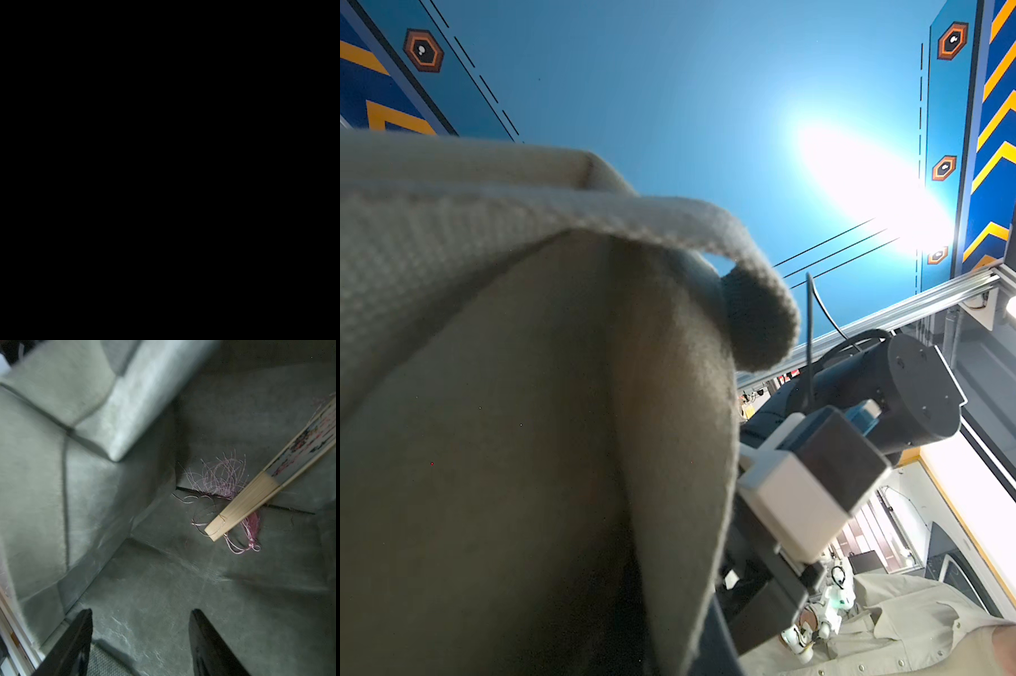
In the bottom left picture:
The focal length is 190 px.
[INFO] forward distance from the fingertips along the gripper's pointing direction to the bag at 169,605 (cm): 8.3
[INFO] the bag at 169,605 sideways distance from gripper (cm): 2.9 right
